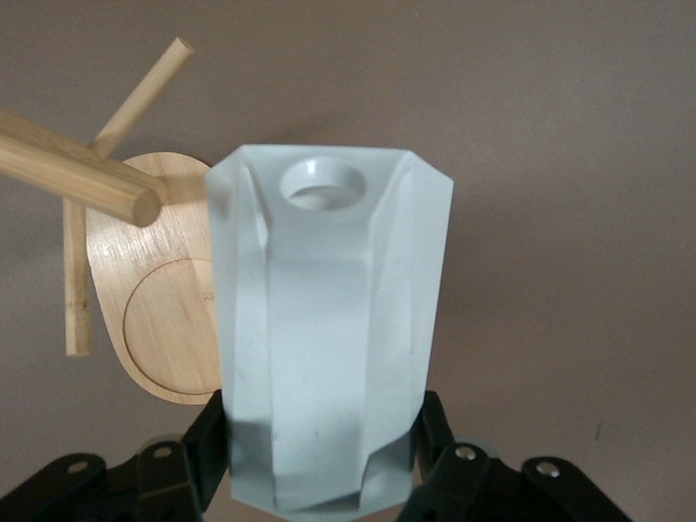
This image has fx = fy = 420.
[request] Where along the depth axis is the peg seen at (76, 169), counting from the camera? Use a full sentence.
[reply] Seen from the camera, the peg seen at (76, 169) lies at a depth of 95mm.
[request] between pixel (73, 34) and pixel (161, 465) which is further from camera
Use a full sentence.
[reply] Between pixel (73, 34) and pixel (161, 465), the one lying at greater depth is pixel (73, 34).
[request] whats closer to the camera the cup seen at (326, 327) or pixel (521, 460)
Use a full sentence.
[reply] Between the cup seen at (326, 327) and pixel (521, 460), the one that comes first in depth is the cup seen at (326, 327).
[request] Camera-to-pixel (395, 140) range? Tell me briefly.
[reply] The depth at pixel (395, 140) is 392mm.
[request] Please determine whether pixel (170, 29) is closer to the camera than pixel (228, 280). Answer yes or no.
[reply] no
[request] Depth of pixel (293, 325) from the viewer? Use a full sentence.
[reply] By my estimate, pixel (293, 325) is 103mm from the camera.
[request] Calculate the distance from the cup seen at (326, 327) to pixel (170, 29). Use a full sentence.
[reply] Taking depth into account, the cup seen at (326, 327) and pixel (170, 29) are 365mm apart.
